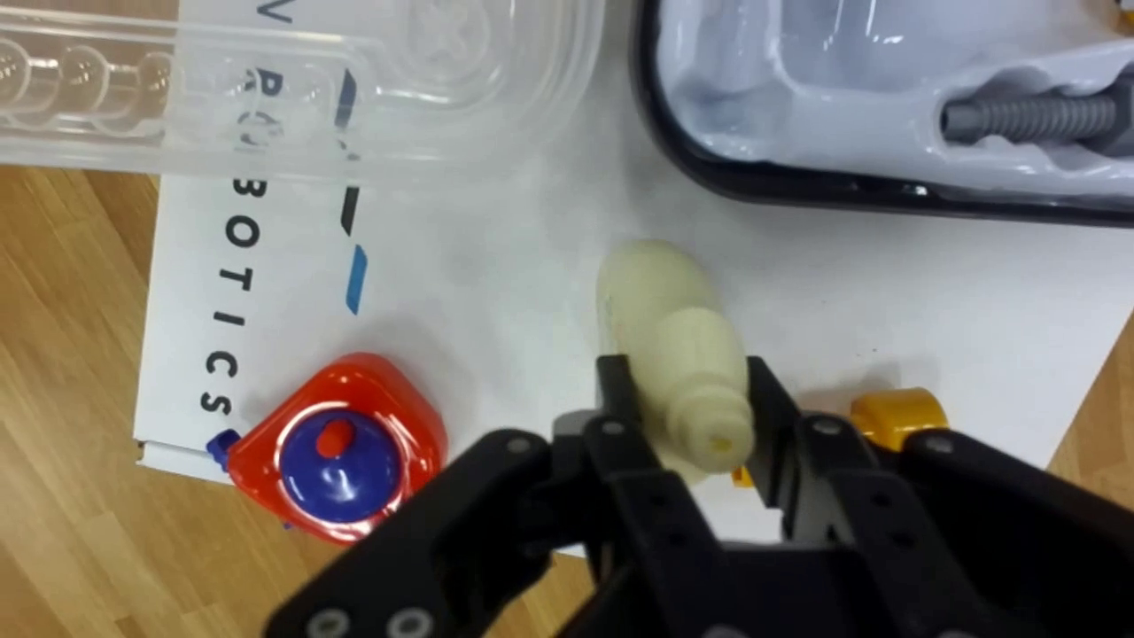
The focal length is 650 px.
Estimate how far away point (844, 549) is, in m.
0.093
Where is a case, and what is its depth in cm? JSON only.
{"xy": [850, 133], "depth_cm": 15.3}
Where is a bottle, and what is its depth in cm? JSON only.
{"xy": [669, 338], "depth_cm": 15.3}
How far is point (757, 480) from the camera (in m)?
0.149
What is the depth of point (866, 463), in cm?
11.4
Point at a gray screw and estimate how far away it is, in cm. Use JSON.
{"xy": [1044, 115], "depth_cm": 15.5}
